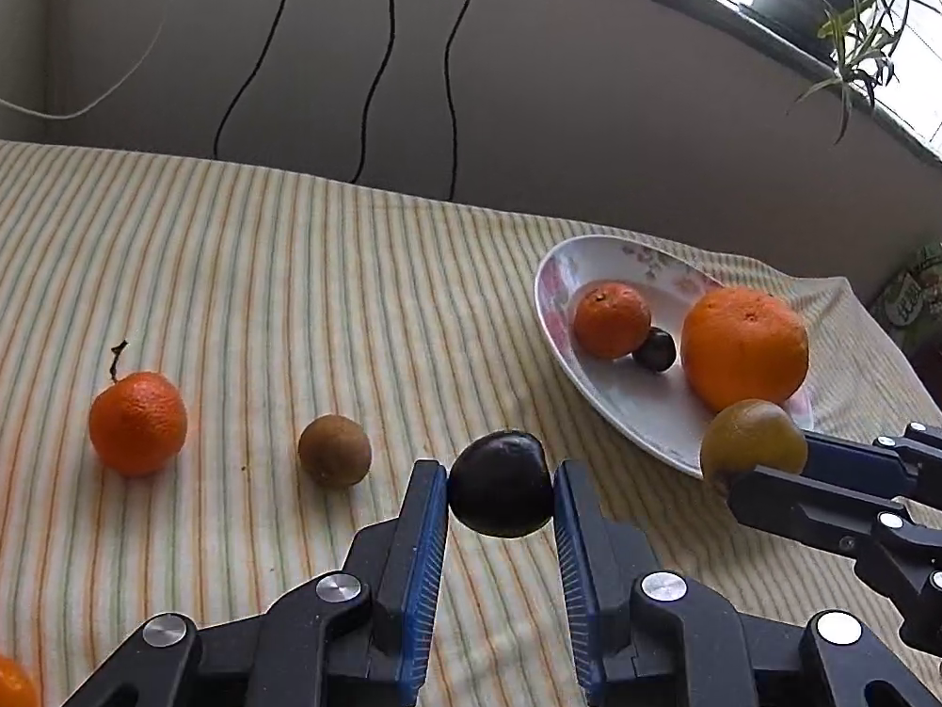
* **the small brown round fruit at column 331, row 448 breadth:** 2.6 cm
* **Euclidean distance the small brown round fruit at column 331, row 448 to the white shallow dish at column 655, row 409:** 16.8 cm
* **deeper object, the small brown round fruit at column 331, row 448 vs the white shallow dish:** The white shallow dish
